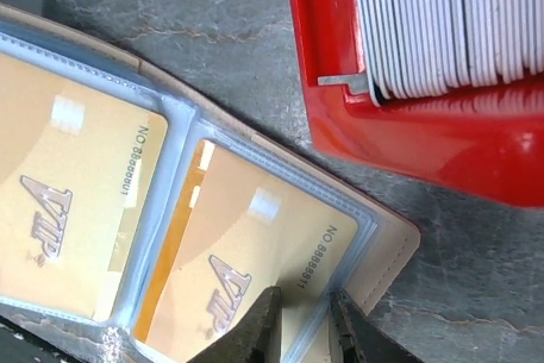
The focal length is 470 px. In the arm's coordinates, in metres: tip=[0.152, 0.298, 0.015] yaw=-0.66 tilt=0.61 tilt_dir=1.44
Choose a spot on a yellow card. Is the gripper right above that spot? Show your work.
Yellow card: at (60, 154)
Going straight down, the gripper lands at: (305, 298)
Offset right in the picture: about -0.073 m
Offset up in the picture: about 0.046 m
Picture right, in the arm's axes = (cos(yaw), sin(yaw)) = (cos(-0.66), sin(-0.66)) = (0.790, -0.613)
Picture up, in the arm's axes = (-sin(yaw), cos(yaw)) = (0.613, 0.790)
Move = offset right * picture right + offset up * picture up = -0.073 * (0.790, -0.613) + 0.046 * (0.613, 0.790) = (-0.029, 0.081) m
Target = tip + move = (0.152, 0.298) + (-0.029, 0.081) = (0.123, 0.379) m
Length of the move = sqrt((-0.029)^2 + 0.081^2) = 0.086 m
Lined up (within 0.02 m)? 0.086 >= 0.02, so no
